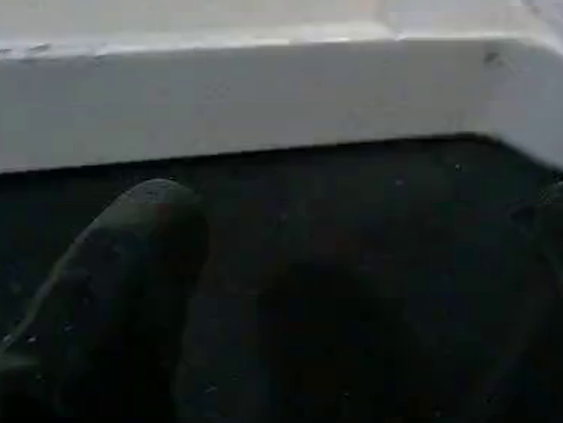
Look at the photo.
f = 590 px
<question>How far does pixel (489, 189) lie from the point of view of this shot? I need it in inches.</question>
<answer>8.0</answer>
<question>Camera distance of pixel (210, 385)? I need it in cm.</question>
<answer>16.1</answer>
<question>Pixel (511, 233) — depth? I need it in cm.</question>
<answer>19.4</answer>
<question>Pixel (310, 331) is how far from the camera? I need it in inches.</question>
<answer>6.7</answer>
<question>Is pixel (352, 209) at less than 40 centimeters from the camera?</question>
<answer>yes</answer>
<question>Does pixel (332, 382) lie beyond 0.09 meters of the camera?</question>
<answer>yes</answer>
